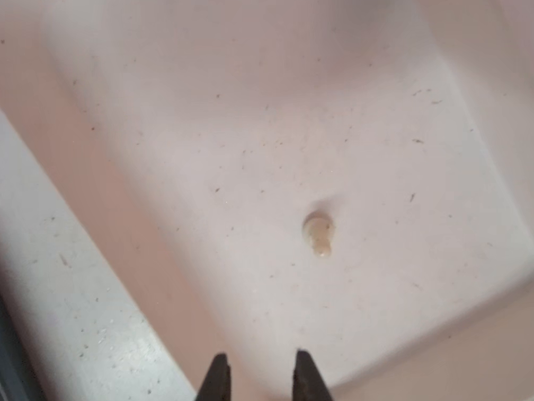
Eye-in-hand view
gripper-frame up/down to the white tray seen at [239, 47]: up: 59 mm
side shift to align with the white tray: left: 7 mm
